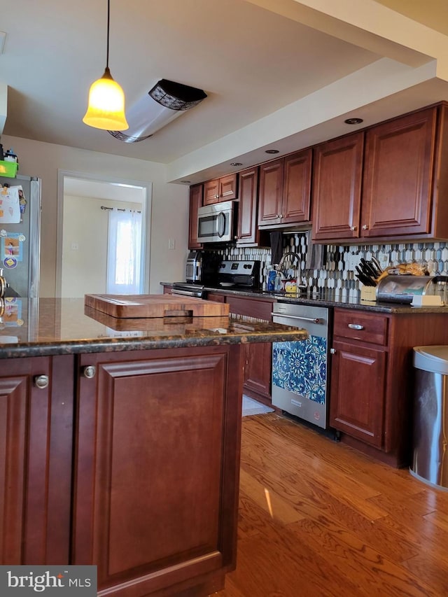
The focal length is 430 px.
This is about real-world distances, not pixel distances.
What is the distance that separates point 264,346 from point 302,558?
182cm

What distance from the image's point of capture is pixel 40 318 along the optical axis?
1.31 m

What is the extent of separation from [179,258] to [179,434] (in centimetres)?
398

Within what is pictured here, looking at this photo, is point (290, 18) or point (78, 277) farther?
point (78, 277)

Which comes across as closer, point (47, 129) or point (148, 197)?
point (47, 129)

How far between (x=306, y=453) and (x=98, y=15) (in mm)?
2529

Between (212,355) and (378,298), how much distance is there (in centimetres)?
172

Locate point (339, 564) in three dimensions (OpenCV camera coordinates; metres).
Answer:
(0.41, 0.94, 1.51)

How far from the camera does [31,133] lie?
400 cm

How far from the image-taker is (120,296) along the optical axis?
1.71m

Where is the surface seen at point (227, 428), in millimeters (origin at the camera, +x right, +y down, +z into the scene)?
(10, 398, 1311)

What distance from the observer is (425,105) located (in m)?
2.36

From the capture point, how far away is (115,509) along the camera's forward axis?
3.74 feet

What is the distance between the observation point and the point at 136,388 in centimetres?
115

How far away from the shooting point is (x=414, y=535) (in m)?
1.70

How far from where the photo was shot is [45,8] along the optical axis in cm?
203

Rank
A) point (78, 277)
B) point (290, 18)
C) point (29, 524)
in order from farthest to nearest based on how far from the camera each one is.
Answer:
point (78, 277) > point (290, 18) > point (29, 524)

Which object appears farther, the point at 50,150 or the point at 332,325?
the point at 50,150

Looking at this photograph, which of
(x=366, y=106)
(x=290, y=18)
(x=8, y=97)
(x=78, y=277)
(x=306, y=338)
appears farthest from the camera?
(x=78, y=277)

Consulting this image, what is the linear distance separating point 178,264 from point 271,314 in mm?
2177

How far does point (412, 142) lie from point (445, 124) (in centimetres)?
18

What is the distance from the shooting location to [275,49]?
90.9 inches

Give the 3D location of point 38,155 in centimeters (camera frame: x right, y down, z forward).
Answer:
(-186, -143, 429)
